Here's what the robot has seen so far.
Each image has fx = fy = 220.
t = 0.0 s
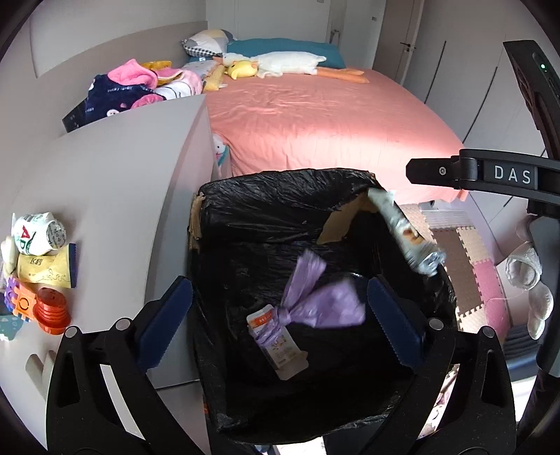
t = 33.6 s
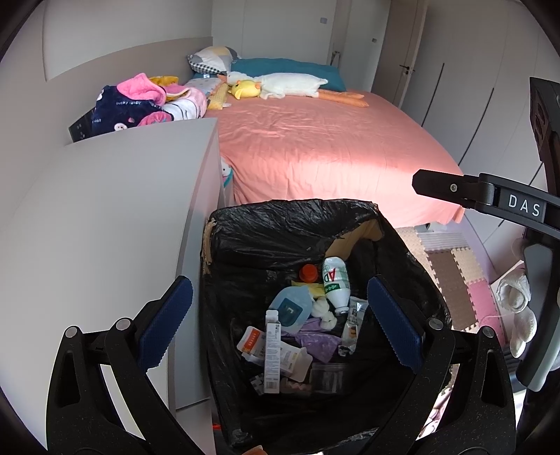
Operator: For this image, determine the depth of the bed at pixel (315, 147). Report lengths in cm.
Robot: 92.5cm
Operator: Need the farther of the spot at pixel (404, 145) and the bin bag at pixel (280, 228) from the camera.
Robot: the spot at pixel (404, 145)
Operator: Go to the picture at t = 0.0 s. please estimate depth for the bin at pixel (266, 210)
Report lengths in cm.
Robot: 39.4cm
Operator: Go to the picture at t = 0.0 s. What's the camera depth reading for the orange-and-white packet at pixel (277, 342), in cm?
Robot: 36.5cm
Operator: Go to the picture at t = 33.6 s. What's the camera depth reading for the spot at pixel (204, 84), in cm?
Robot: 122.0cm
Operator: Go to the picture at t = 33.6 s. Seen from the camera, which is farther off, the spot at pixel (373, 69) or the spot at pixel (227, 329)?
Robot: the spot at pixel (373, 69)
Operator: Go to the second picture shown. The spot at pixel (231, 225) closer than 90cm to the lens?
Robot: yep
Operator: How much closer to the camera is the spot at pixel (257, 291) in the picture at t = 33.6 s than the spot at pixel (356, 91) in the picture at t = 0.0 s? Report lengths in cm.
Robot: 73.4cm
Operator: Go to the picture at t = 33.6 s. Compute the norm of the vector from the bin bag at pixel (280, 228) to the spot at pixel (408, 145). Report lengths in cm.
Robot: 114.0cm
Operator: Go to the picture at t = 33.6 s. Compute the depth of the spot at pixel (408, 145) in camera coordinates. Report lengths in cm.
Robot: 108.3cm
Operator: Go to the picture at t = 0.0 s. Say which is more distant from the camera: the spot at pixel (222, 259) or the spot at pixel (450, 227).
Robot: the spot at pixel (450, 227)
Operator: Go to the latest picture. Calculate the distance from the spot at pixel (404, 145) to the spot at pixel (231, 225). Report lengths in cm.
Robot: 117.4cm
